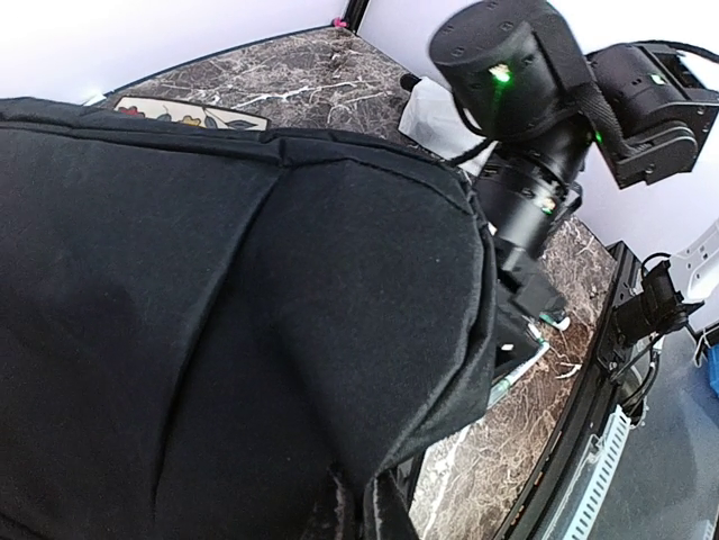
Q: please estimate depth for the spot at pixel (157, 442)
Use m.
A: Estimated at 0.13 m.
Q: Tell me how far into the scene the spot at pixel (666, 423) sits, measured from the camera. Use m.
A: About 0.43 m.
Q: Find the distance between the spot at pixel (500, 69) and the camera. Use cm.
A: 15 cm from the camera.
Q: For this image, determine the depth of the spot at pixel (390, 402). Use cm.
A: It's roughly 9 cm from the lens.
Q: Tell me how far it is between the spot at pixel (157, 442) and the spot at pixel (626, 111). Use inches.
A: Roughly 11 in in a straight line.
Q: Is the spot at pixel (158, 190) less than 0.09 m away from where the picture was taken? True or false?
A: False
